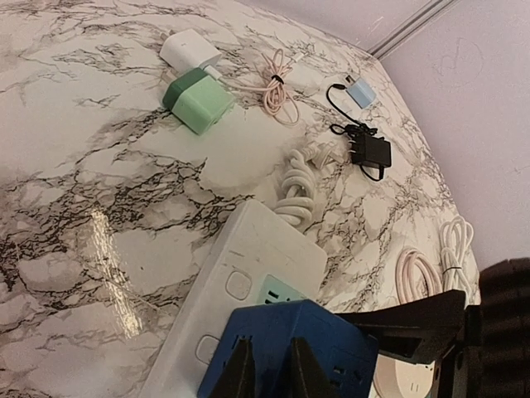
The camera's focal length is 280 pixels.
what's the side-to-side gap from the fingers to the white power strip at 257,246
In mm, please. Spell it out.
left by nine millimetres
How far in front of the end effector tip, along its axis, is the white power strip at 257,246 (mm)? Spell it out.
eighty-six millimetres
